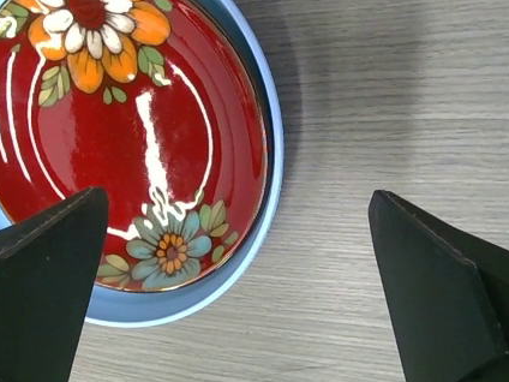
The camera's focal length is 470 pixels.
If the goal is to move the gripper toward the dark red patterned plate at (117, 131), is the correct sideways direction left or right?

Left.

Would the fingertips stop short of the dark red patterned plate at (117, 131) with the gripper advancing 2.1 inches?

Yep.

